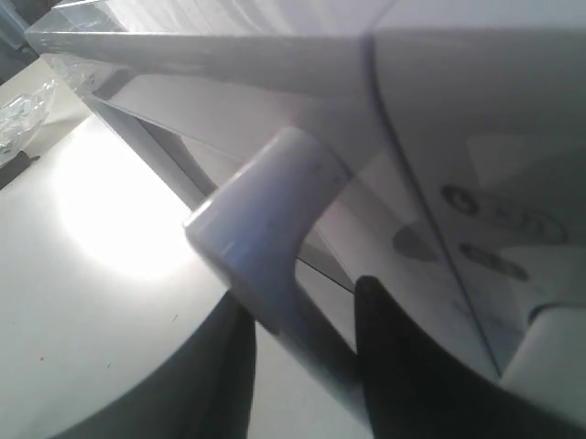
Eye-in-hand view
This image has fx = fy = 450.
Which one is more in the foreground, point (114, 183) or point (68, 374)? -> Point (68, 374).
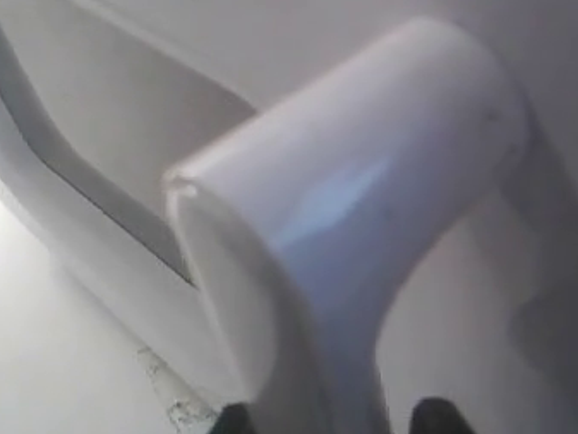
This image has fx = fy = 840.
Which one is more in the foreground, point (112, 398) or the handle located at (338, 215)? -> The handle located at (338, 215).
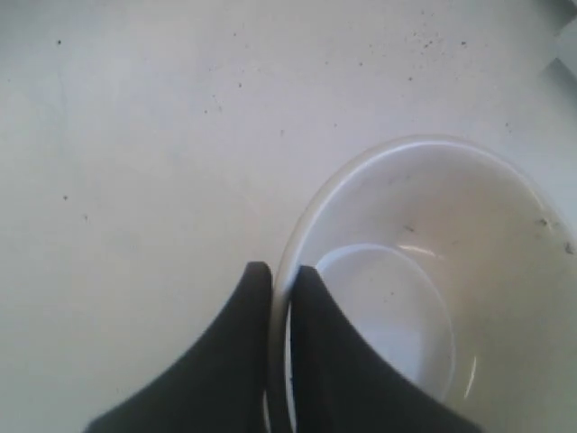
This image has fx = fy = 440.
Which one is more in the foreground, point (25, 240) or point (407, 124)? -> Point (25, 240).
